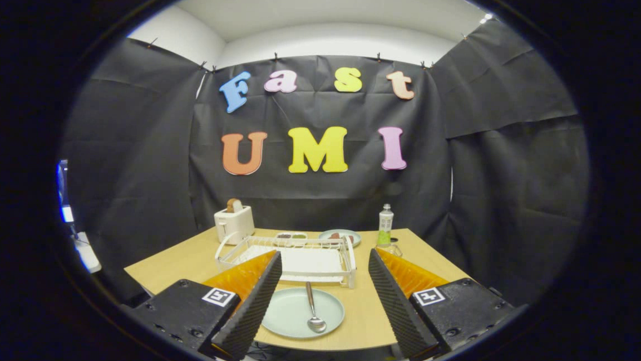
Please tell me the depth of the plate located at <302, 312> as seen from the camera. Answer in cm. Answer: 29.4
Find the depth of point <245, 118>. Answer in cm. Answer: 101.6
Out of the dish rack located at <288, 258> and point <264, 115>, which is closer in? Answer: dish rack located at <288, 258>
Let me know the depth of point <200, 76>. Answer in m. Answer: 0.891
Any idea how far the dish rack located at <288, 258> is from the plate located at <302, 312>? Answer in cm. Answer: 30.2
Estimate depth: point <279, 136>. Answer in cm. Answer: 103.0
